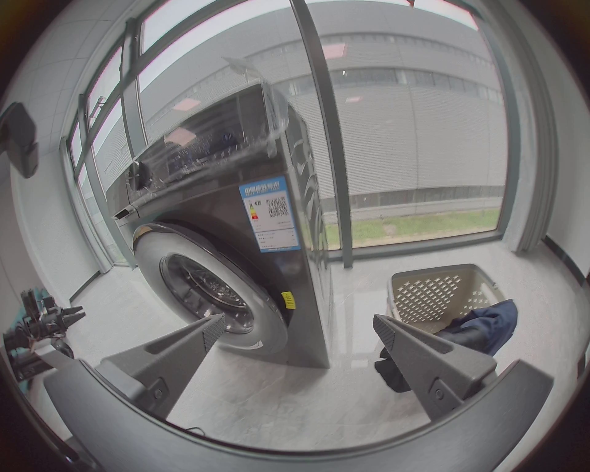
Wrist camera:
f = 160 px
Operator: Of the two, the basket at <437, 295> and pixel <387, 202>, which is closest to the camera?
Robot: The basket at <437, 295>.
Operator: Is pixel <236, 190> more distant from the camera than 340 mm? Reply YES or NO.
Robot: NO.
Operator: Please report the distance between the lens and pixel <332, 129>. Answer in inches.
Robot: About 25.9 in.
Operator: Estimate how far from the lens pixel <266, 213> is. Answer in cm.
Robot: About 21.9 cm.
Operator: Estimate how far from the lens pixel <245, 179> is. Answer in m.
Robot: About 0.199 m.
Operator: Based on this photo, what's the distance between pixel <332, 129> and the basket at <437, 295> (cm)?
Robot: About 83.7 cm.
